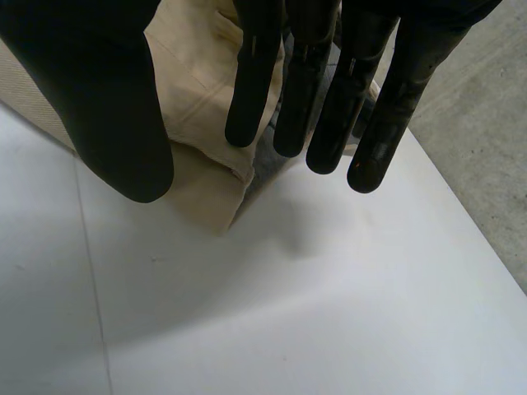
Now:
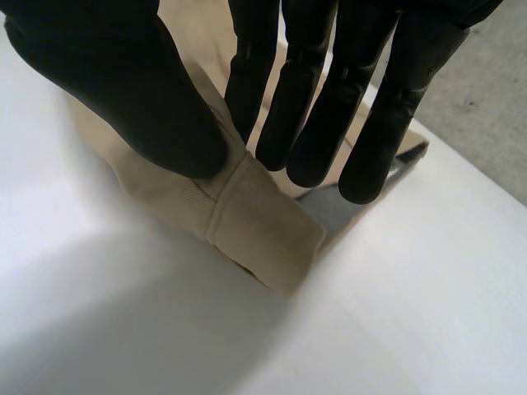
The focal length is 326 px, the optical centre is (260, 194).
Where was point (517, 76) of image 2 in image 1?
out of view
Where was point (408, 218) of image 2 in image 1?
[404, 353]
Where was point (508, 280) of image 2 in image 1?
out of view
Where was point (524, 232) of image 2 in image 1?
out of view
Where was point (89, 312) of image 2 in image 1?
out of view
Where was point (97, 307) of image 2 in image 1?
out of view
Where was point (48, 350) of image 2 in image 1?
out of view
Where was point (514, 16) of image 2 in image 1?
out of view
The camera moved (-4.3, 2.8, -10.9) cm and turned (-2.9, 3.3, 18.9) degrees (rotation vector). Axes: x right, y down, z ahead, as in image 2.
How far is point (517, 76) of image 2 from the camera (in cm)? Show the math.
In image 1: out of view, so can't triangulate
Estimated depth ≈ 52.2 cm
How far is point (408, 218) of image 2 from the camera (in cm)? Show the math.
In image 1: (404, 353)
Lens distortion: small
Without the rotation = (404, 353) rotated by (2.9, -3.3, -18.9) degrees = (419, 280)
Shift in y = 280 - 218 = 62 px
Pixels from centre = 280 - 194 = 86 px
Depth = (focal length × move down - pixels from centre × move ahead) / shift = (326 × 2.8 - 86 × (-10.9)) / 62 = (912.8 - (-937.4)) / 62 = 1850.2 / 62 = 29.8 cm
